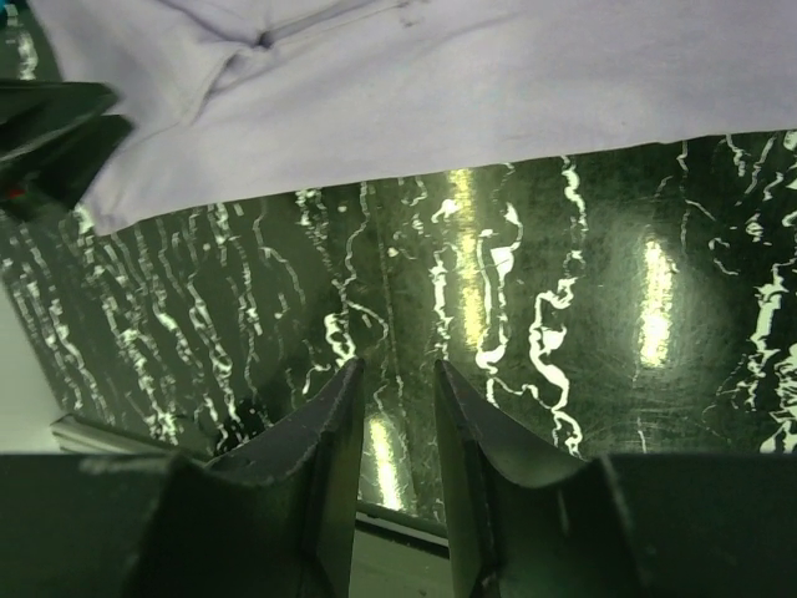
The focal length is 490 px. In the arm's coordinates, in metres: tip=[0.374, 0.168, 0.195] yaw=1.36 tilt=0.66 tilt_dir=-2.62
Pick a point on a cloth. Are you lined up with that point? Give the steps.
Cloth: pixel (255, 99)
Going straight down, the gripper lands at: (538, 232)
Offset right in the picture ≈ -0.199 m
Offset up in the picture ≈ 0.078 m
Picture right, in the arm's axes = (cos(yaw), sin(yaw)) = (cos(1.36), sin(1.36)) = (0.209, 0.978)
Picture up, in the arm's axes = (-sin(yaw), cos(yaw)) = (-0.978, 0.209)
Move = offset right × picture right + offset up × picture up = -0.199 × (0.209, 0.978) + 0.078 × (-0.978, 0.209) = (-0.118, -0.178) m
Goal = tip + move = (0.374, 0.168) + (-0.118, -0.178) = (0.256, -0.010) m
Distance to move = √((-0.118)² + (-0.178)²) = 0.214 m
Lined up (within 0.02 m)? 0.214 ≥ 0.02, so no
